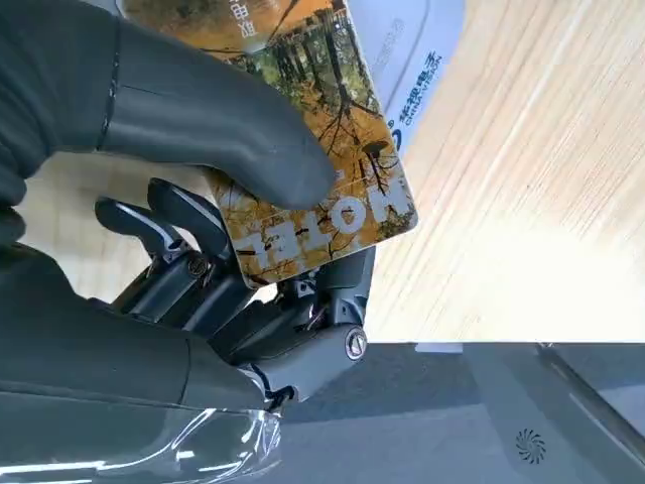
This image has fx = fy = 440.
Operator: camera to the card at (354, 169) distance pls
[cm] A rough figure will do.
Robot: 12cm
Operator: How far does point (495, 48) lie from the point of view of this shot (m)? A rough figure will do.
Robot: 0.17m
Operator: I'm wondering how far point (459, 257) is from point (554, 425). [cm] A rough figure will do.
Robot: 124cm
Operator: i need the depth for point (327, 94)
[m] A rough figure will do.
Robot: 0.11m
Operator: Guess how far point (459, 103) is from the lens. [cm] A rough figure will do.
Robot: 18cm
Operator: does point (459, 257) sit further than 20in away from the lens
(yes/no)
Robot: no
